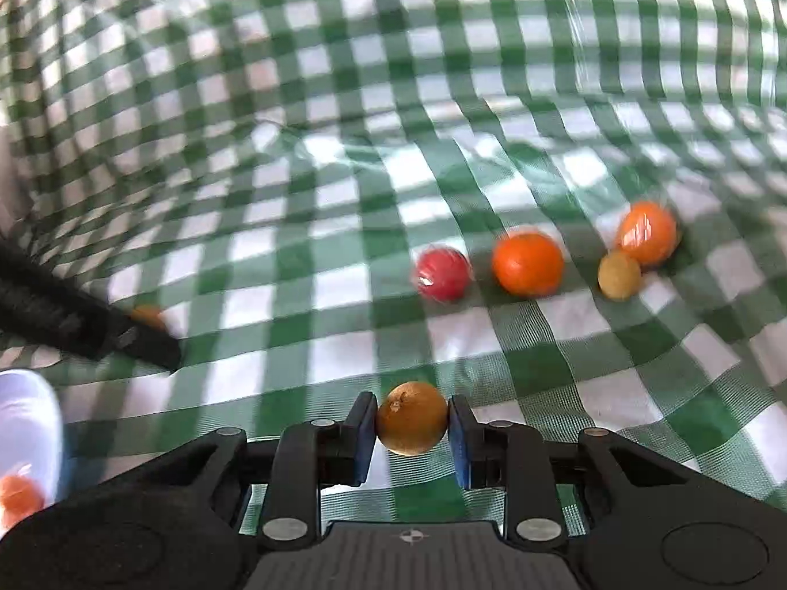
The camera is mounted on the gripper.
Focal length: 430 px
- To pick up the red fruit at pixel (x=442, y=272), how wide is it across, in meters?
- 0.031 m
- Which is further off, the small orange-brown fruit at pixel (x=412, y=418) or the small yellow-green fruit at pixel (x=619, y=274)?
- The small yellow-green fruit
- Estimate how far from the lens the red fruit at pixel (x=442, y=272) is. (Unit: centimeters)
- 22.1 cm
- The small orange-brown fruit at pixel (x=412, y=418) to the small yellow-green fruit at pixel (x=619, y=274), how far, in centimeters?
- 14.9 cm
